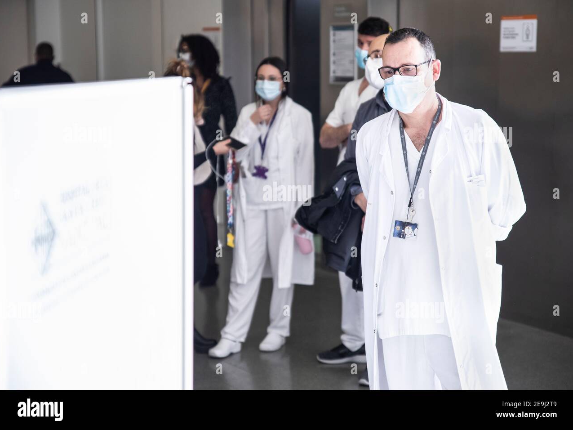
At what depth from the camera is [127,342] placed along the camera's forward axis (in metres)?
1.00

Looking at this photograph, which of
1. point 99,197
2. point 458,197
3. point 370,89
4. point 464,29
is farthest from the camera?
point 464,29

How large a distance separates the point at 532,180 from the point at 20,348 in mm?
4403

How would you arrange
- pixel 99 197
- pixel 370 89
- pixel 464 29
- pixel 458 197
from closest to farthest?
pixel 99 197
pixel 458 197
pixel 370 89
pixel 464 29

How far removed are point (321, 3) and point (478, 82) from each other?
1889 millimetres

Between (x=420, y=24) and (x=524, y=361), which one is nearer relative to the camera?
(x=524, y=361)

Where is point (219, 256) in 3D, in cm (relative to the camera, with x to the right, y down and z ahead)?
(-49, 30, 484)

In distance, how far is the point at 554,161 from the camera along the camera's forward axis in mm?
4514

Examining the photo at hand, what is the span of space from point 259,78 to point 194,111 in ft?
1.61

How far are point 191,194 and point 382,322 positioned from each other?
1.53 metres

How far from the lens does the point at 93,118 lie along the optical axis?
87 cm

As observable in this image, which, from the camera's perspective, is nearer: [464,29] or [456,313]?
[456,313]

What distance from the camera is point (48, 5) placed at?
533cm

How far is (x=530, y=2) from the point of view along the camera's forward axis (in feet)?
15.0

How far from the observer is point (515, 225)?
471 centimetres

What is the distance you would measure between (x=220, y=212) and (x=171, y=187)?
19.9ft

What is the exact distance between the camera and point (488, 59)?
15.8 feet

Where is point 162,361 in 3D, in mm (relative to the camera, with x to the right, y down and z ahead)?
(-201, 238, 1071)

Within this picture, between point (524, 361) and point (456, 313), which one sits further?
point (524, 361)

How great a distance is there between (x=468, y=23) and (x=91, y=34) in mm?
3146

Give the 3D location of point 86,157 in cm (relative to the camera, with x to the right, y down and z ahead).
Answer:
(-26, -8, 87)

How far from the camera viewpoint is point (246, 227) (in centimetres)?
429

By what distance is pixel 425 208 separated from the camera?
2.38 m
